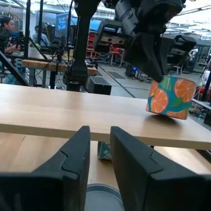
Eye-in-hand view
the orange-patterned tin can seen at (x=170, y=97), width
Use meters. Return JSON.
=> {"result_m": 0.062}
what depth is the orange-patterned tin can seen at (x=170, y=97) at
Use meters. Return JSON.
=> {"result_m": 0.285}
